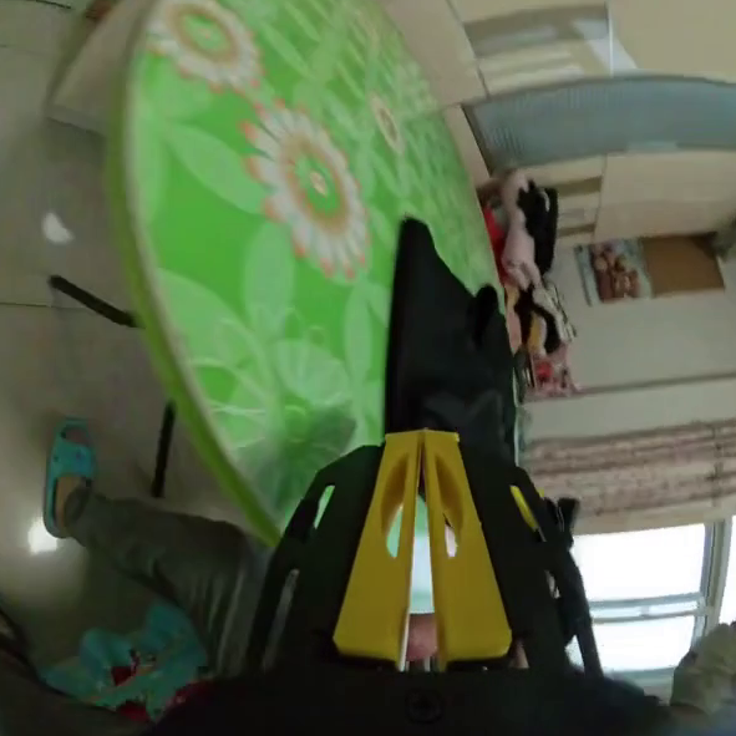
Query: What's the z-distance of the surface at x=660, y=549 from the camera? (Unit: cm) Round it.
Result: 235 centimeters.
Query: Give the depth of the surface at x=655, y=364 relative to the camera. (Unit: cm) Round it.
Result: 236 centimeters.
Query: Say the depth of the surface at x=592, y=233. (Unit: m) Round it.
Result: 2.34 meters.
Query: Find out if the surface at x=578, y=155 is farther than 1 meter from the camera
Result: Yes.
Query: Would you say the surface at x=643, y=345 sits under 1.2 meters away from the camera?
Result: No.
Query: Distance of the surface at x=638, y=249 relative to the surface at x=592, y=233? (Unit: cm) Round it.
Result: 64 centimeters.
